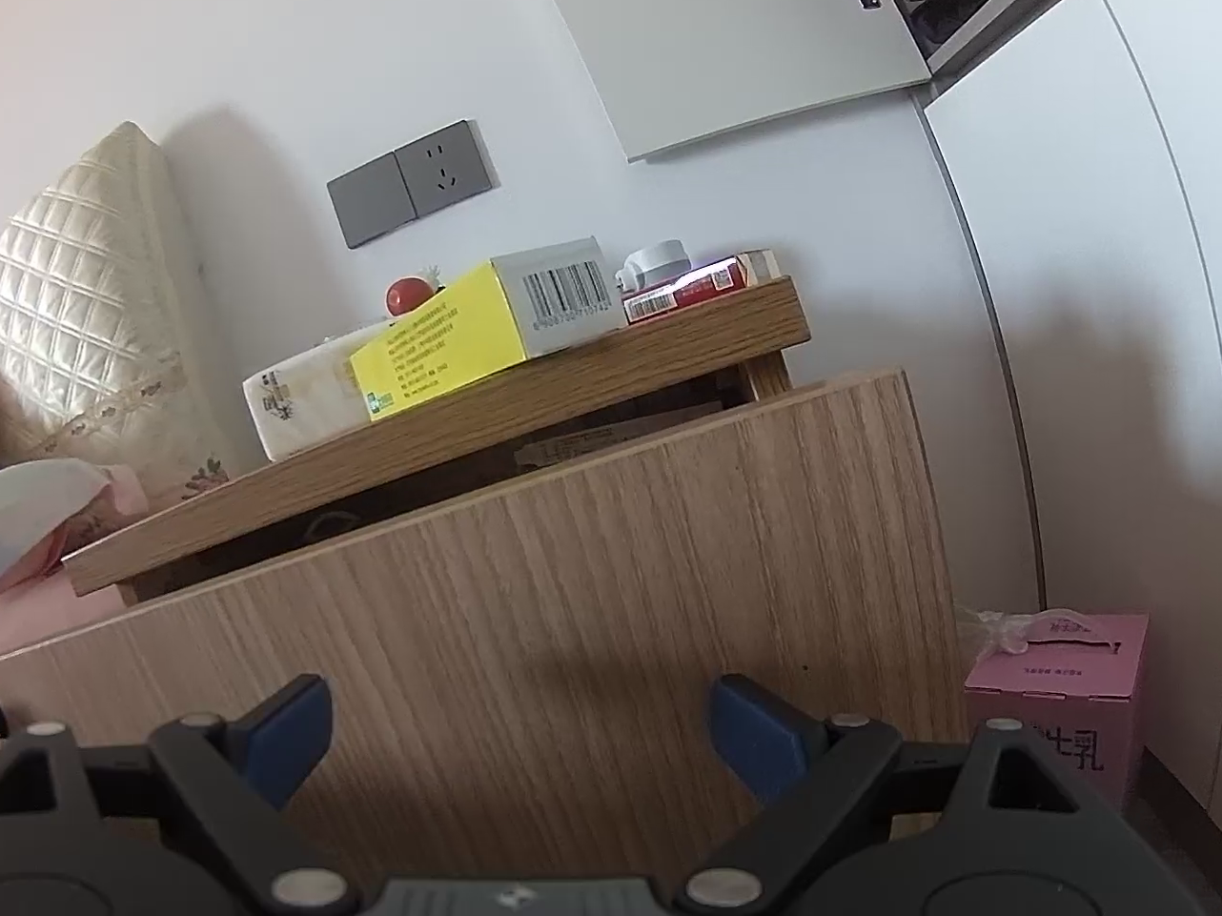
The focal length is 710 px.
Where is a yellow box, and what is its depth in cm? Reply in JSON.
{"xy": [519, 305], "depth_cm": 24.2}
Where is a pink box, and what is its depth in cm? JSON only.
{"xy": [1076, 683], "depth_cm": 40.1}
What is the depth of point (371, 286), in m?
0.732
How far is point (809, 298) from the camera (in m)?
0.653
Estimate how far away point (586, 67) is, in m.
0.614
